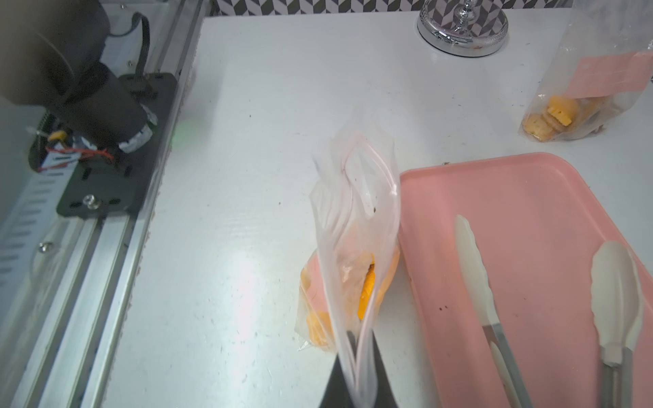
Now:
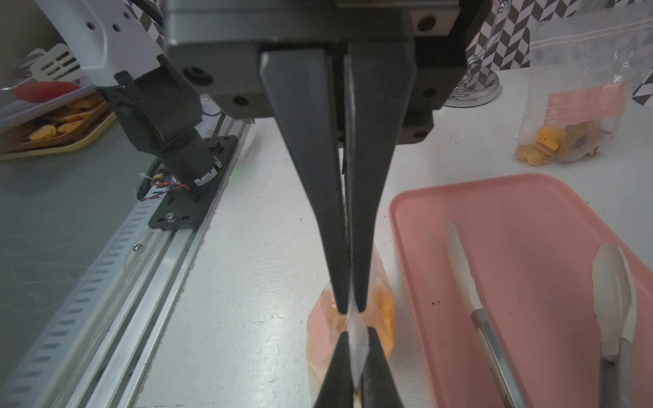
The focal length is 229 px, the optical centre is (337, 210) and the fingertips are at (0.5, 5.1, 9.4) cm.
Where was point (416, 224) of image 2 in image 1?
[419, 211]
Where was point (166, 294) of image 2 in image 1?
[105, 312]
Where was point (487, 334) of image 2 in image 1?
[503, 351]
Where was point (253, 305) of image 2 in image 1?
[230, 320]
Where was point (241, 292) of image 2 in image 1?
[213, 305]
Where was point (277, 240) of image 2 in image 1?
[252, 232]
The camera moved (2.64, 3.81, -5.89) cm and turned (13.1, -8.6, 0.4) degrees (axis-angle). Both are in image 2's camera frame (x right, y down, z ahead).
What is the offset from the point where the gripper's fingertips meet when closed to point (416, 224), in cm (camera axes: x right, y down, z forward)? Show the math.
In image 1: (419, 211)
Lens distortion: small
With the camera's turn undone = (419, 211) rotated by (-13.1, 8.6, -0.4) degrees = (464, 266)
Parallax in x = 464 - 416 = 48 px
Pixels from centre = 464 - 337 = 127 px
Depth = (focal length * move right - pixels from centre * move ahead) / parallax = (229 * 2.64 - 127 * (-5.89)) / 48 = (604.56 - (-748.03)) / 48 = 1352.59 / 48 = 28.2 cm
Right of the camera: about 9.6 cm
Down from the camera: about 1.6 cm
Offset = (right, down, depth) - fingertips = (9.6, 1.6, 28.2) - (0.5, 5.1, 9.4) = (9.1, -3.5, 18.8) cm
Is that point where the fingertips would close? no
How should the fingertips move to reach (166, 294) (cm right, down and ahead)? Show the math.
In image 1: (105, 312)
Lens distortion: small
With the camera's turn undone = (105, 312) rotated by (-13.1, 8.6, -0.4) degrees = (143, 365)
Parallax in y = 365 - 294 = 71 px
Pixels from centre = 365 - 210 = 155 px
Depth = (focal length * move down - pixels from centre * move ahead) / parallax = (229 * 3.81 - 155 * (-5.89)) / 71 = (872.49 - (-912.95)) / 71 = 1785.44 / 71 = 25.1 cm
Right of the camera: about -18.9 cm
Down from the camera: about 8.6 cm
Offset = (right, down, depth) - fingertips = (-18.9, 8.6, 25.1) - (0.5, 5.1, 9.4) = (-19.4, 3.5, 15.7) cm
Is that point where the fingertips would close? no
